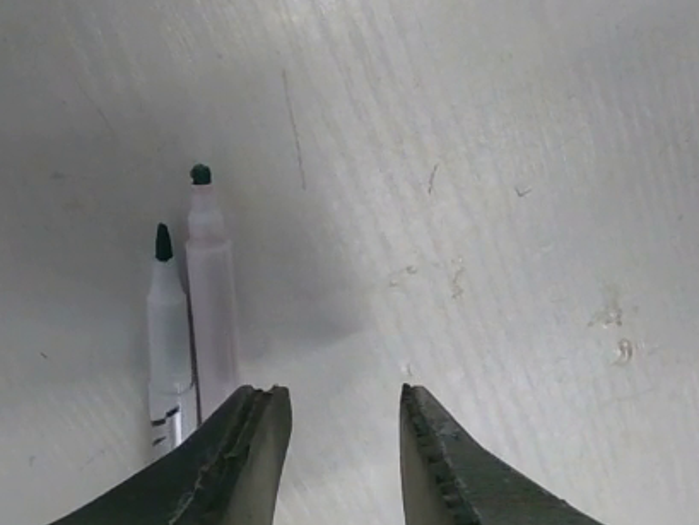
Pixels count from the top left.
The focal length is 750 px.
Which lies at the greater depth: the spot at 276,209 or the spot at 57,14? The spot at 276,209.
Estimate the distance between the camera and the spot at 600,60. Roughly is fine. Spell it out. Sixteen centimetres.
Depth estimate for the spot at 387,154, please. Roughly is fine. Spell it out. Fifteen centimetres.
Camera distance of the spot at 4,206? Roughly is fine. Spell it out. Fourteen centimetres.
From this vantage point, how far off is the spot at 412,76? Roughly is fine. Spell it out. Fifteen centimetres.
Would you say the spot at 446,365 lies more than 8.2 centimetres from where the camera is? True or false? True.
